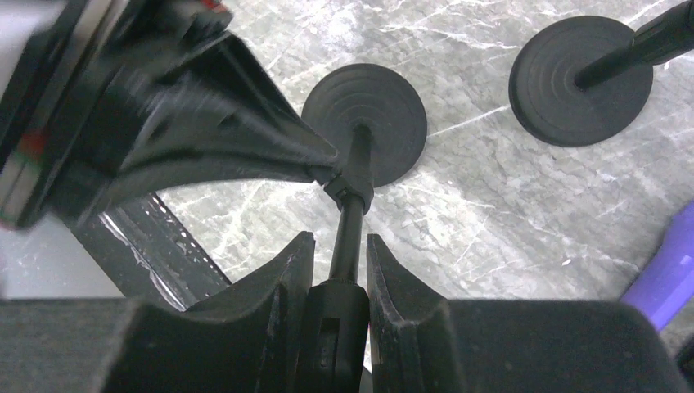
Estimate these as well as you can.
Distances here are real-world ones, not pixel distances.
direct distance point [524, 271]–point [495, 235]	4 cm
direct distance point [10, 195]–point [459, 273]	33 cm
direct distance point [162, 137]–point [574, 309]	11 cm
camera range to point [574, 309]	3 cm
